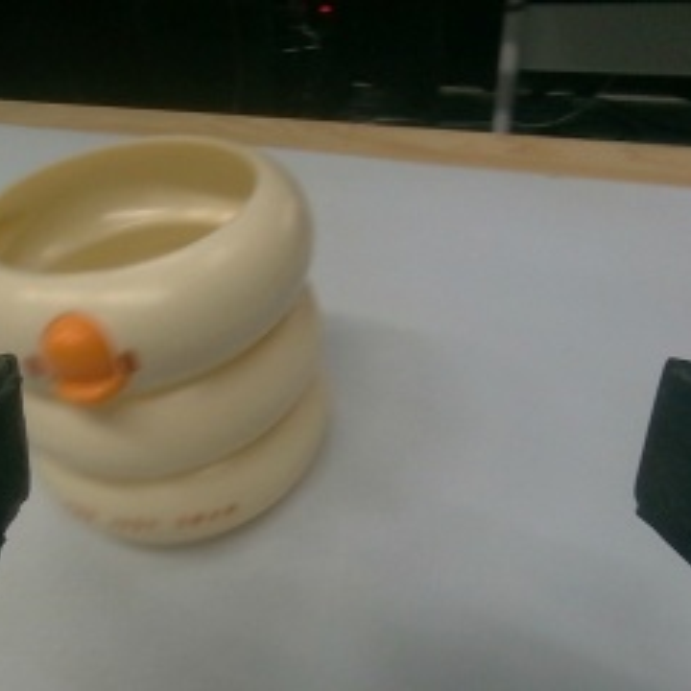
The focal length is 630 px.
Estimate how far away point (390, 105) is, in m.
1.863
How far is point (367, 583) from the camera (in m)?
0.183
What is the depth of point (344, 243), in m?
0.324
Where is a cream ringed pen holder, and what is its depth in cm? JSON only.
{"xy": [205, 381], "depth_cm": 15.9}
